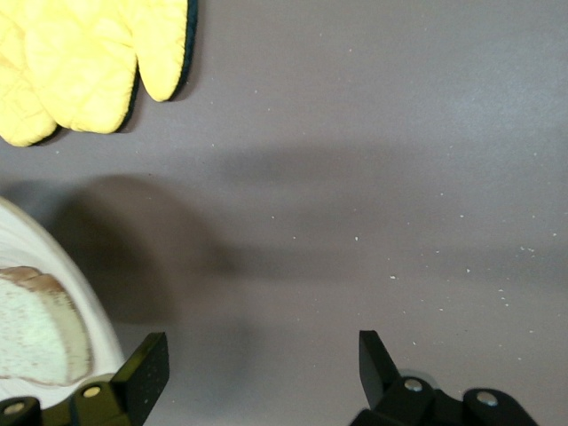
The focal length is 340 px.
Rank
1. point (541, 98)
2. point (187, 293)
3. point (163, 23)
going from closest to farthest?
point (541, 98) < point (163, 23) < point (187, 293)

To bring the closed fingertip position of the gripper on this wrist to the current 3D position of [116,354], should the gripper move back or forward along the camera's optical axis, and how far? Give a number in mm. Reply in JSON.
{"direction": "forward", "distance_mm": 92}

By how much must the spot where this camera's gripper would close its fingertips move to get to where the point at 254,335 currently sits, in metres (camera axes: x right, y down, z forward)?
(-0.021, 0.061, 0.179)

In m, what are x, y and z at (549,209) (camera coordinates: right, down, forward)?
(0.191, -0.003, 0.246)

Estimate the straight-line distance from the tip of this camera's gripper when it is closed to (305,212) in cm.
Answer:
15.2

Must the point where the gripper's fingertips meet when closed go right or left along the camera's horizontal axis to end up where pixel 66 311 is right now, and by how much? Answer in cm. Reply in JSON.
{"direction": "left", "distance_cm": 15.7}

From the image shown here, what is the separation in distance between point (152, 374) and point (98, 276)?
302 mm

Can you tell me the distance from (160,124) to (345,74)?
176 mm

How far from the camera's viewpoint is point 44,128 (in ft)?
1.14

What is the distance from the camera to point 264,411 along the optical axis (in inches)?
14.16

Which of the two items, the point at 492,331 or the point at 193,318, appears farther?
the point at 193,318

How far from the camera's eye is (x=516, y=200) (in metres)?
0.25

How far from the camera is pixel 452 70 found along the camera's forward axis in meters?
0.25

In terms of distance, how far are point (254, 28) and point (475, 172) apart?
208mm

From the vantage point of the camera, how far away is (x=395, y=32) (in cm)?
25.1

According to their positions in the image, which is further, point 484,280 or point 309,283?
point 309,283

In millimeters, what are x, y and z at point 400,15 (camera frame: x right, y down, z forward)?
(83, -145, 247)

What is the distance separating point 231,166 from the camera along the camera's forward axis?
1.022ft

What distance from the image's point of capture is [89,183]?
363mm

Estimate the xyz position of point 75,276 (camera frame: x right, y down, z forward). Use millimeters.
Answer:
(-155, 46, 251)

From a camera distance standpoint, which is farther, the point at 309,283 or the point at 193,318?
the point at 193,318

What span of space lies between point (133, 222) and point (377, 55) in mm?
280

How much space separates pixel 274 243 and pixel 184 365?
0.606 ft

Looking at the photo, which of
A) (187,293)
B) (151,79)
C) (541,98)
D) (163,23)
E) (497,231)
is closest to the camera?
(541,98)

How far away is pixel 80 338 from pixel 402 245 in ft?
0.87

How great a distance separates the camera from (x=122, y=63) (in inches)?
12.02

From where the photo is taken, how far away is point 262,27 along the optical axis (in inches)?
10.92
